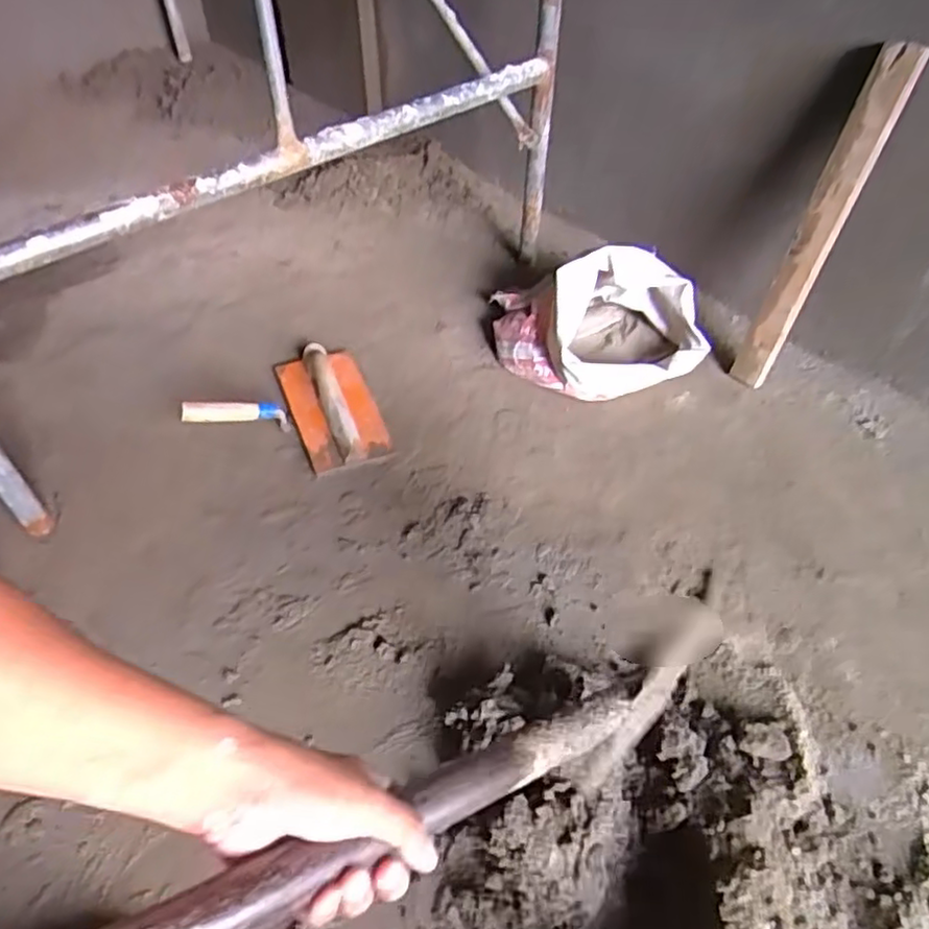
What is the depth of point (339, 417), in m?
1.36
